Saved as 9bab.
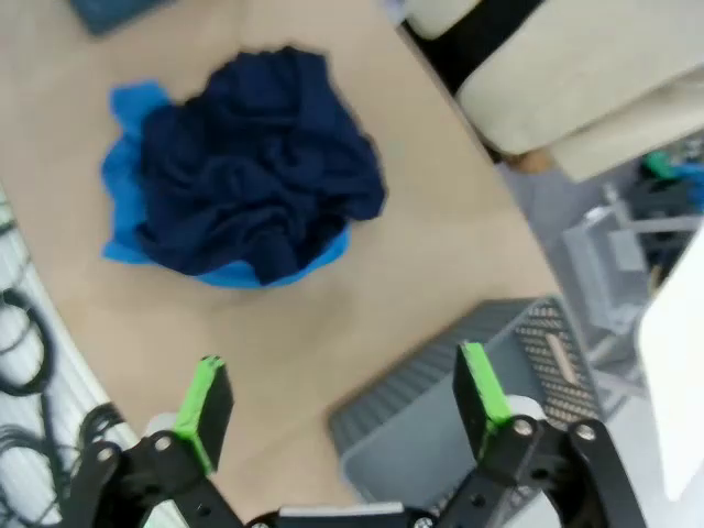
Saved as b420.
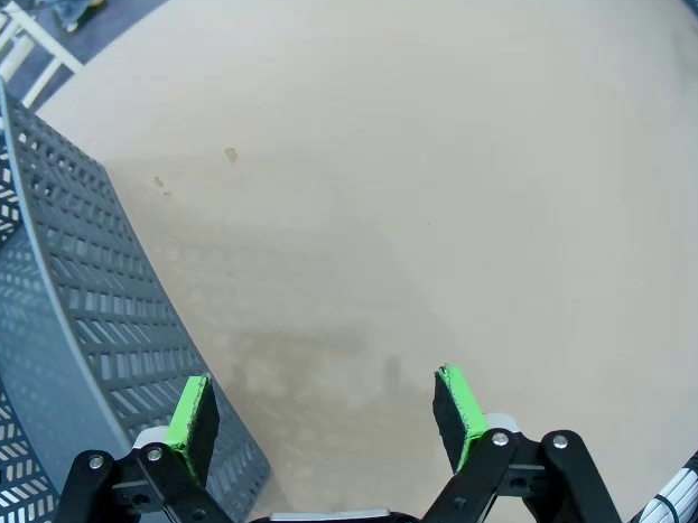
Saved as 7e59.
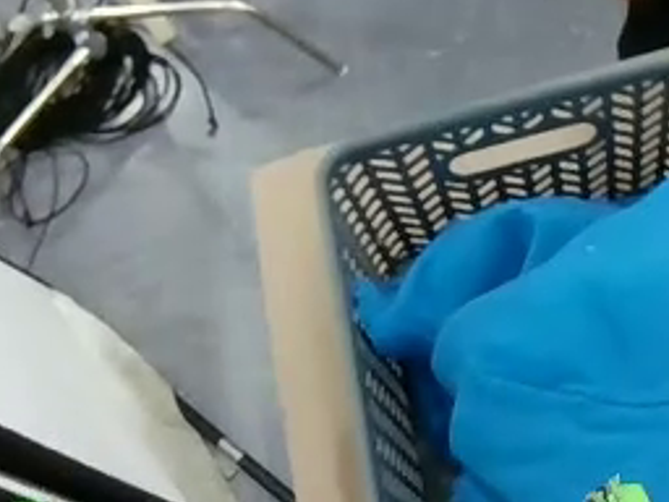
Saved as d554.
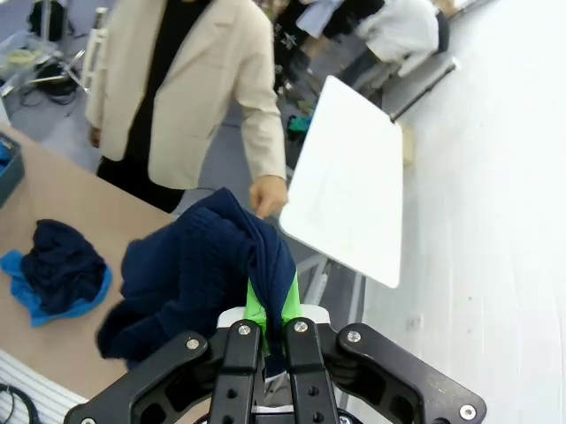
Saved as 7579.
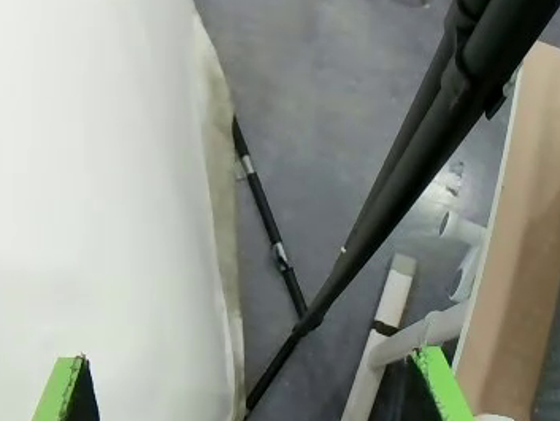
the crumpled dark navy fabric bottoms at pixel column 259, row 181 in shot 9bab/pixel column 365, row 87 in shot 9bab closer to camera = crumpled dark navy fabric bottoms at pixel column 259, row 181 in shot 9bab
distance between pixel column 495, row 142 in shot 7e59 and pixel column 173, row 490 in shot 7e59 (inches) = 43.0
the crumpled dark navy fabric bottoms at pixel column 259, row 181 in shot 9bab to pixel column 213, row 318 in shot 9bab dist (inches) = 7.2
